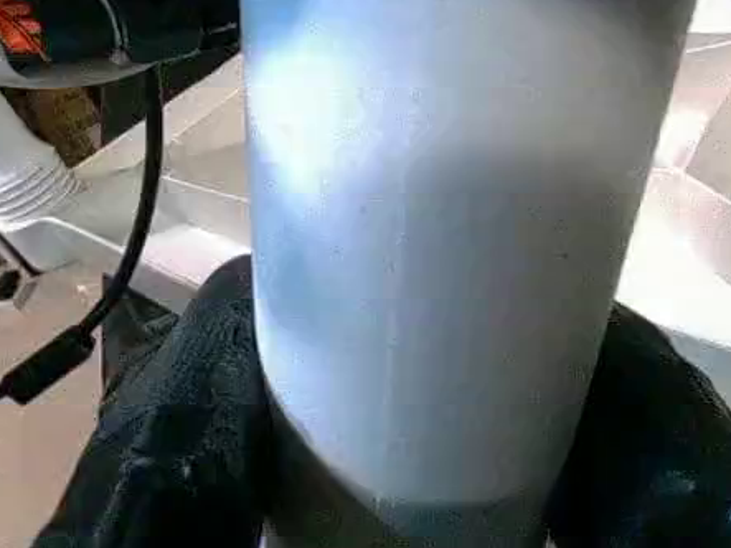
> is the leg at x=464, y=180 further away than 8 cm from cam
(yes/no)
No.
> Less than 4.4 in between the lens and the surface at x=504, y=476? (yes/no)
Yes.
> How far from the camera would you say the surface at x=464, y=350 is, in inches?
2.4 in.
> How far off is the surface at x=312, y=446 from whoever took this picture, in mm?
71 mm.
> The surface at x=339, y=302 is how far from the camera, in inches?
2.4 in.
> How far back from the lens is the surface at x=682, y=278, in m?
0.234 m.
